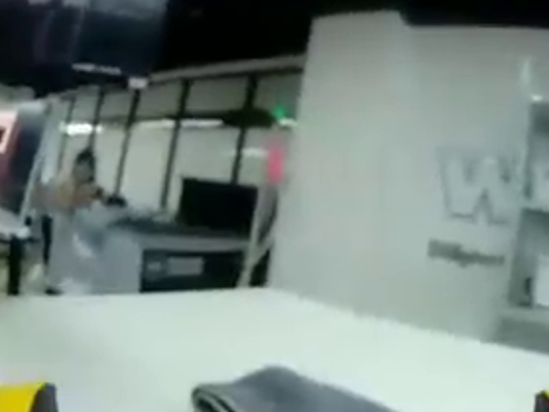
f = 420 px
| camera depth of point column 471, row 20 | 2.6 meters |
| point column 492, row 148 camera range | 2.5 meters |
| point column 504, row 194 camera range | 2.5 meters |
